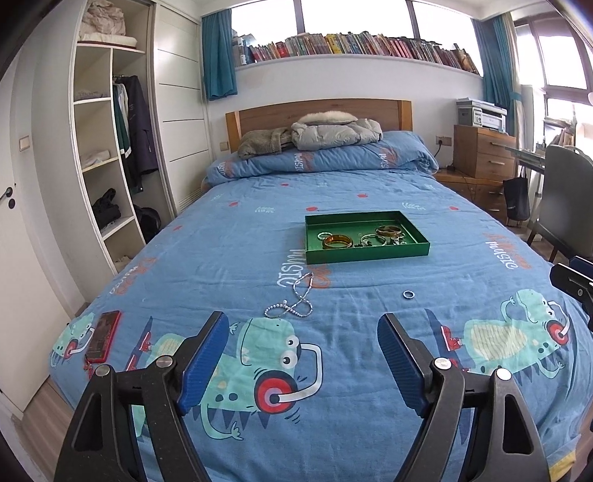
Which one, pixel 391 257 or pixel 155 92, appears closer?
pixel 391 257

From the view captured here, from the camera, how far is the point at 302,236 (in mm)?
647

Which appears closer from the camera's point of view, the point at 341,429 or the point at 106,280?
the point at 341,429

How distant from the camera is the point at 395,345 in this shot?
0.292 feet

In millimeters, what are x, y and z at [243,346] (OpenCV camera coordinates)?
(-87, 171, 348)

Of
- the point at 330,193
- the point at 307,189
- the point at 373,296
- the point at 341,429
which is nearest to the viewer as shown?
the point at 341,429

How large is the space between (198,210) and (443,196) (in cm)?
114.9

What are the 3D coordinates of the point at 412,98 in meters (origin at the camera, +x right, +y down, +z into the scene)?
(0.974, -1.235, 1.547)

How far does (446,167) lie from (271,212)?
5.740 ft

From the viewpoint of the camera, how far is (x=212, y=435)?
0.213 metres

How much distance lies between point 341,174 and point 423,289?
1.056 m

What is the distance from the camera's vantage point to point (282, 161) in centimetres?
142.7

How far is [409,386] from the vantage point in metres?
0.069

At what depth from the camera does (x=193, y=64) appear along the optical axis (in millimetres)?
1467

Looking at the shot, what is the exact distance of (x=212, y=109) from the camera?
1782mm

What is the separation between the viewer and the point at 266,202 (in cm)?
97.0

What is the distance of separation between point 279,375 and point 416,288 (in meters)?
0.297

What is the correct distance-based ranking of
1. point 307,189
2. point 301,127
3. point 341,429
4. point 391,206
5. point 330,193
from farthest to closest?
point 301,127
point 307,189
point 330,193
point 391,206
point 341,429

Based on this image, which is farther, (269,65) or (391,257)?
(269,65)

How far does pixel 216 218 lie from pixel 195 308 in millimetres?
509

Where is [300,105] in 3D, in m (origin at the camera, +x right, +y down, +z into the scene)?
(0.022, -1.107, 1.676)

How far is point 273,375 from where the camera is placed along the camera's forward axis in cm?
29.9

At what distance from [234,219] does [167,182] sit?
3.022 feet
